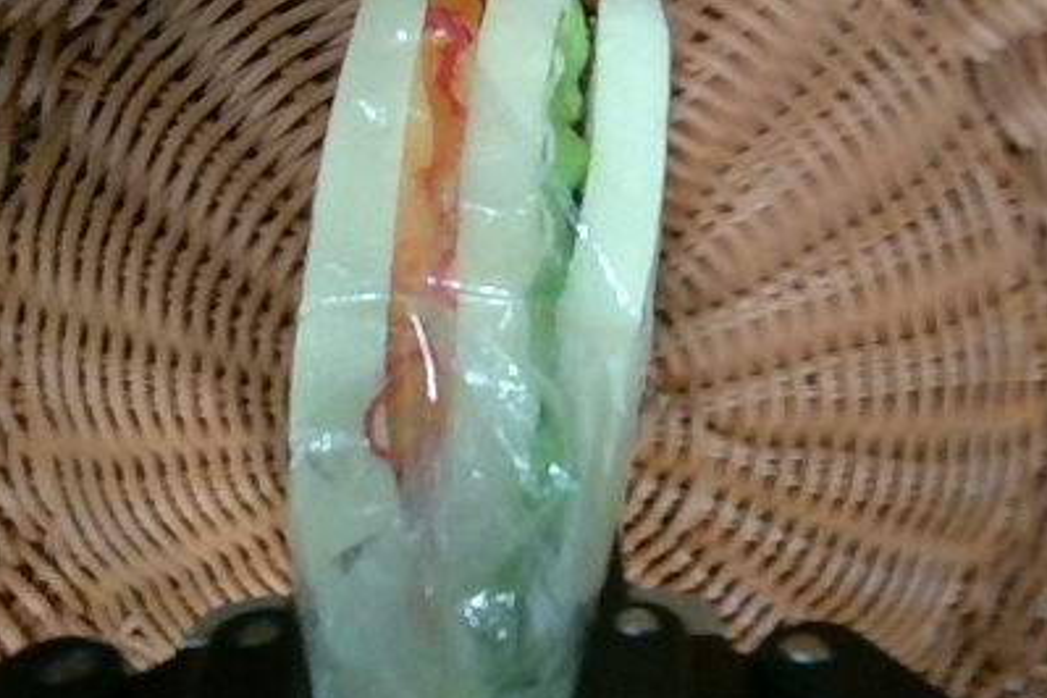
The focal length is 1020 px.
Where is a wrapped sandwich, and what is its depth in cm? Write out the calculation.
Location: (471, 366)
Edge pixels: (289, 381), (640, 412)
Size in the image = sqrt((640 - 289)^2 + (412 - 381)^2) = 352 px
Actual size: about 5.1 cm
Depth = focal length * actual size / size in the image = 1020 * 5.1 / 352 = 14.8 cm
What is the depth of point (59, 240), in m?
0.21
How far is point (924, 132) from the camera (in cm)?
19.5
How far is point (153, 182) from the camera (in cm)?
20.1
